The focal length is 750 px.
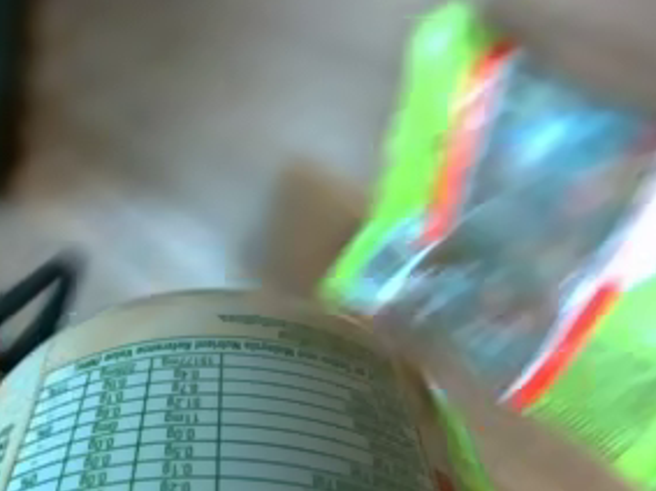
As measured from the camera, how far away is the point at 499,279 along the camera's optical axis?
1.038 feet

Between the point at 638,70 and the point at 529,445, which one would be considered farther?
the point at 529,445

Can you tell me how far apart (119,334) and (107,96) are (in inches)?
14.86

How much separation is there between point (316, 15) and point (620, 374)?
200 millimetres

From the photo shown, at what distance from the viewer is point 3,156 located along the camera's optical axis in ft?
1.630

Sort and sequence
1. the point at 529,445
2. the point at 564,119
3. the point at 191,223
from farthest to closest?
the point at 191,223
the point at 529,445
the point at 564,119

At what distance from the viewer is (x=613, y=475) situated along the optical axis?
1.130 feet

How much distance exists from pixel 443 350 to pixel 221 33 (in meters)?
0.190

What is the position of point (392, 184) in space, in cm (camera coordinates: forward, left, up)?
(35.2, -2.8, 2.7)

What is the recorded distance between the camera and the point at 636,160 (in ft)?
0.912

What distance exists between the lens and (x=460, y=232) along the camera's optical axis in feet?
1.064

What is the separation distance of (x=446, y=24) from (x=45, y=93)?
0.902 feet

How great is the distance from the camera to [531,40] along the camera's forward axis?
31.0 centimetres

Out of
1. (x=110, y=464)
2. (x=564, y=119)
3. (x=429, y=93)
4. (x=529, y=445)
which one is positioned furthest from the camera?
(x=529, y=445)

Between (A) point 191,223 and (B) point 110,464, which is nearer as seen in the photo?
(B) point 110,464

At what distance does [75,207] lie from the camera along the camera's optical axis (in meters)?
0.478

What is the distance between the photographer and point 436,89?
317 mm

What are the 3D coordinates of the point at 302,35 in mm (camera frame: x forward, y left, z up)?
(359, 13, 98)

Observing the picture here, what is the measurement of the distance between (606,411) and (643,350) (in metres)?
0.033

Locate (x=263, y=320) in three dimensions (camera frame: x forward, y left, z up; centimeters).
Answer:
(8.9, 0.8, -0.9)

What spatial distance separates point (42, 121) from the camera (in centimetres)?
47.1

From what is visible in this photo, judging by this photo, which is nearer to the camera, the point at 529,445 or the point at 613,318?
the point at 613,318

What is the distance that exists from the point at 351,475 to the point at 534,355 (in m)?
0.257
